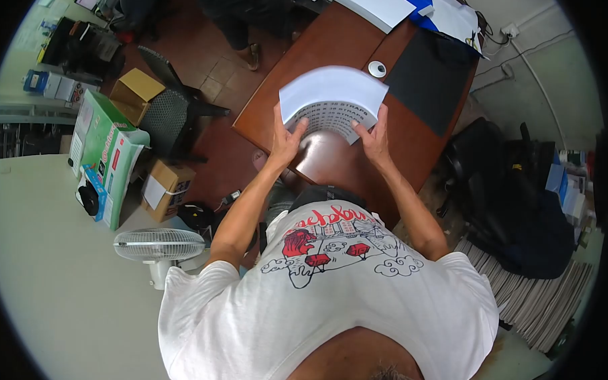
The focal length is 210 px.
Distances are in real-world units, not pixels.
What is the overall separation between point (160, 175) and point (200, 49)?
43.35 inches

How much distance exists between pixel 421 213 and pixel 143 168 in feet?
5.301

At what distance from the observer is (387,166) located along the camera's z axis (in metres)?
0.432

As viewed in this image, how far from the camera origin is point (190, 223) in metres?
1.387

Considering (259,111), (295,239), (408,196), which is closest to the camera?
(295,239)

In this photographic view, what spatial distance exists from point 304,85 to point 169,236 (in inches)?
35.09

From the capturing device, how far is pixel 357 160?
67.6cm

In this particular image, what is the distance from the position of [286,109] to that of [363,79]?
0.504 ft

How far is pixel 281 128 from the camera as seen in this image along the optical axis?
42.0 centimetres

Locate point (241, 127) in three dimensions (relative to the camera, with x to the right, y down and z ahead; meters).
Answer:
(-0.212, -0.215, 0.661)

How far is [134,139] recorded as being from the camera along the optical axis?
77.4 centimetres

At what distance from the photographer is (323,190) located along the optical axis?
591 millimetres

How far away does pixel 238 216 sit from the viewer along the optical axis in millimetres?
410

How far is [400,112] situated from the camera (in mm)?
637

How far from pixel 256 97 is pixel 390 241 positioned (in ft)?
2.036

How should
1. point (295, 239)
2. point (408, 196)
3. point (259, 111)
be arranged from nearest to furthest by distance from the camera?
point (295, 239)
point (408, 196)
point (259, 111)

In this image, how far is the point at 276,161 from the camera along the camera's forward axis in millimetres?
437

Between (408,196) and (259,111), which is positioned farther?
(259,111)

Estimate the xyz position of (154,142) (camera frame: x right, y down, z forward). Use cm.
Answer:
(-94.3, -29.6, 102.9)

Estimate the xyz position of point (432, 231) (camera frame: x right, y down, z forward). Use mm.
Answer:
(286, 95, 389)

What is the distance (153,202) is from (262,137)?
3.924 ft
